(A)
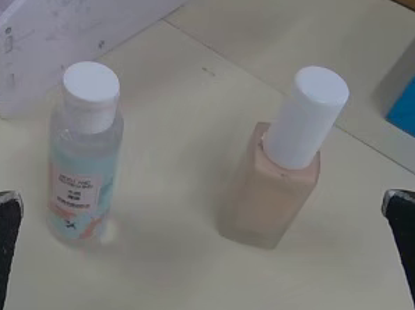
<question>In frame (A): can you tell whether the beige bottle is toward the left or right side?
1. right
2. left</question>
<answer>1</answer>
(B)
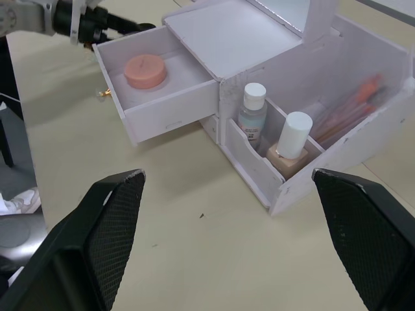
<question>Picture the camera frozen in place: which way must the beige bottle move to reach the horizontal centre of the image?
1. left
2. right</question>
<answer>1</answer>
